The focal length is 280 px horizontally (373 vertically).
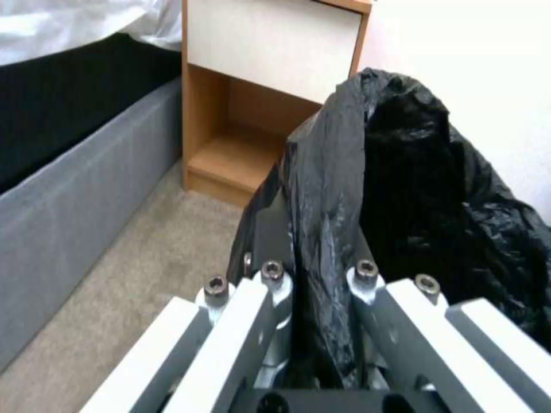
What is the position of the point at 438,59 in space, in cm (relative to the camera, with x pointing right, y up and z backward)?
(48.6, 32.4, -82.2)

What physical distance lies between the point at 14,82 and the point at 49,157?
0.105 metres

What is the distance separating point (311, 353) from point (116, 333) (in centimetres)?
51.3

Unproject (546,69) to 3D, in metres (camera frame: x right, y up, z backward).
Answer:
(0.757, 0.283, -0.770)

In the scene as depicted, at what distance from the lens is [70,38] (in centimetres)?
39.0

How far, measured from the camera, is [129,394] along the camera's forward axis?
0.200ft

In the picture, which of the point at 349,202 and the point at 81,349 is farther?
the point at 81,349

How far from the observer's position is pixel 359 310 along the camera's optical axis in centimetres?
9.2

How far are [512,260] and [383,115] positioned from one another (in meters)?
0.120

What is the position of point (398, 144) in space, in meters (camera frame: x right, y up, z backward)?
(0.080, 0.030, -0.179)

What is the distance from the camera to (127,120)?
0.621m

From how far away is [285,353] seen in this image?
0.097 m

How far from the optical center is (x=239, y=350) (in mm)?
69

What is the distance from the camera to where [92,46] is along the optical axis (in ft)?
1.647

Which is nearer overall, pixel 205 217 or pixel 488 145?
pixel 205 217

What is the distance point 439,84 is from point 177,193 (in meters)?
0.816

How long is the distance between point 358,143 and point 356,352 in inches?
2.47

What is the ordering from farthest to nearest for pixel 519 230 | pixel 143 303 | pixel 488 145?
pixel 488 145, pixel 143 303, pixel 519 230

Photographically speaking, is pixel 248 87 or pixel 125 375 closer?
pixel 125 375

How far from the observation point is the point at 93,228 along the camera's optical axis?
54.7 centimetres

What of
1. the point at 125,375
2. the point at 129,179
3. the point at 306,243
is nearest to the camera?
the point at 125,375

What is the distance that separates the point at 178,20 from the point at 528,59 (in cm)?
94.8

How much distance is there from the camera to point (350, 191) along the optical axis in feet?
0.351
